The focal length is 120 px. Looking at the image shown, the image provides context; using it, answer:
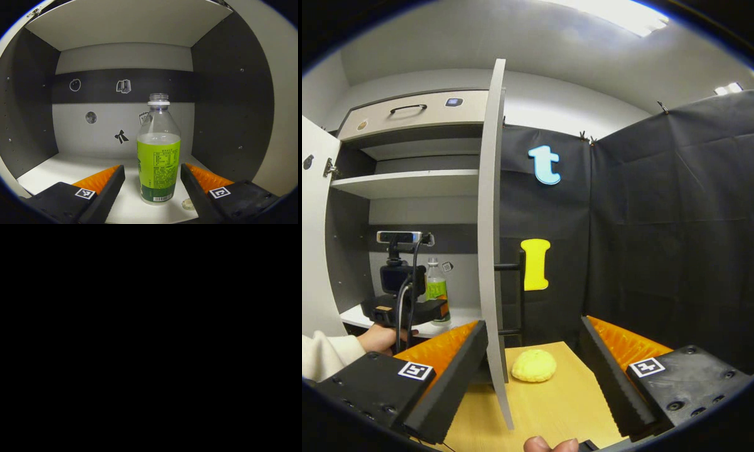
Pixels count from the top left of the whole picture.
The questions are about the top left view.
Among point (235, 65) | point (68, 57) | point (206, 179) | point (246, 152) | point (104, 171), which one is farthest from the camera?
point (68, 57)

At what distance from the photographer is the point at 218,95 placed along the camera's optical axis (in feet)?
0.808

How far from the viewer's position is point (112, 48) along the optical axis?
333 millimetres

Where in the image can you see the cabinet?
(123,24)

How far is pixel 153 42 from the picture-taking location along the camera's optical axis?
0.348 metres

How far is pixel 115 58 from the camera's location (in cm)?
33.7

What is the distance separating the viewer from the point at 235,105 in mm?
190

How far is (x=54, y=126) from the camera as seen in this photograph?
0.320m

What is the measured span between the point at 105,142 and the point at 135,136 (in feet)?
0.335

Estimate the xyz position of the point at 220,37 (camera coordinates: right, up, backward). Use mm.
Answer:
(177, 210, -192)

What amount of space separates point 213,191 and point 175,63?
15.63 inches

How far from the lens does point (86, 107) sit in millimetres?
333

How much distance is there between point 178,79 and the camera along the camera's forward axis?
0.364 meters

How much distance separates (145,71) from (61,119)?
340 millimetres

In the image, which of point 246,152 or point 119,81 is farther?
point 119,81

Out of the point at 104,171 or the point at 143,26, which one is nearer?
the point at 104,171

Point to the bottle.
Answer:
(158, 149)

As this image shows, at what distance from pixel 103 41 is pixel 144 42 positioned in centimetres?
14.4

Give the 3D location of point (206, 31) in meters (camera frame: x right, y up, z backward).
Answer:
(0.170, 0.272, -0.240)
